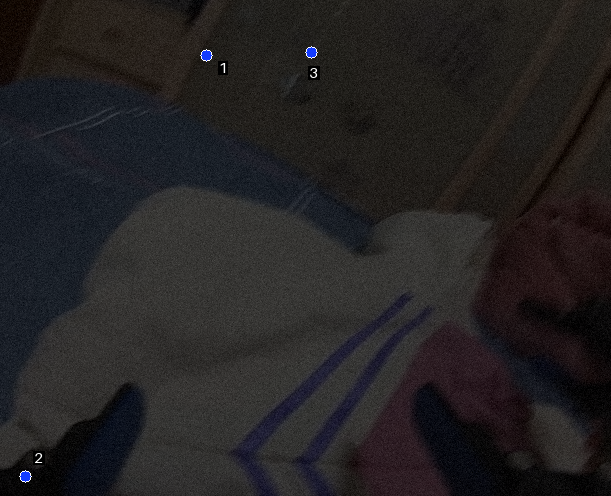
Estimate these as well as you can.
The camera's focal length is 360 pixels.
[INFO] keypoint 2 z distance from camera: 4.7 cm.
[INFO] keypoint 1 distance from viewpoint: 74.1 cm.
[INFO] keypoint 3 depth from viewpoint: 74.6 cm.
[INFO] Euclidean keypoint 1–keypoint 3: 24.7 cm.
